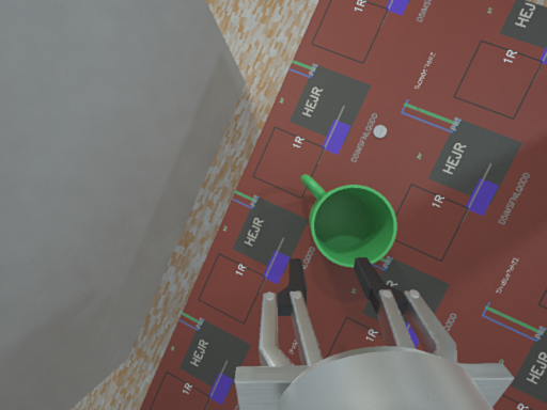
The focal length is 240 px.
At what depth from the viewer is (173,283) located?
3.654 ft

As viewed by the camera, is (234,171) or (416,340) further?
(234,171)

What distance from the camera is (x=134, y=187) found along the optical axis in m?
0.68

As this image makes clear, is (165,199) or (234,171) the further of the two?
(234,171)

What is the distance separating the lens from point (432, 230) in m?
0.34

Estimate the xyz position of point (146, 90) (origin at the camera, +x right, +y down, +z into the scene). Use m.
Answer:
(-0.305, -0.277, 0.574)

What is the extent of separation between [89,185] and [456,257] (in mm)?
712

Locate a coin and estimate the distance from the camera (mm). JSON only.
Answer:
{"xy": [379, 131], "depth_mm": 341}

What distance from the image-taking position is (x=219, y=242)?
37.4 cm

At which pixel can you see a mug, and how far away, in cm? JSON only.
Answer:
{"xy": [350, 222], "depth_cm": 34.5}

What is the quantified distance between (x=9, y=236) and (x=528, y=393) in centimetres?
85.1

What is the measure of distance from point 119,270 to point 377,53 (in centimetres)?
89.9

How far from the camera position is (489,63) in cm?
32.4

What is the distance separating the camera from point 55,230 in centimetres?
50.7

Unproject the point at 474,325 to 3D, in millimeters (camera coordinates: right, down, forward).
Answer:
(278, 166, 329)

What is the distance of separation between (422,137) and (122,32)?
1.871 ft

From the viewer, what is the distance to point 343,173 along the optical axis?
349 mm

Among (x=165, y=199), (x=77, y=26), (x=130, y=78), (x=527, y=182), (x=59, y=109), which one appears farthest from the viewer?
(x=165, y=199)

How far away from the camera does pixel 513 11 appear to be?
1.049ft
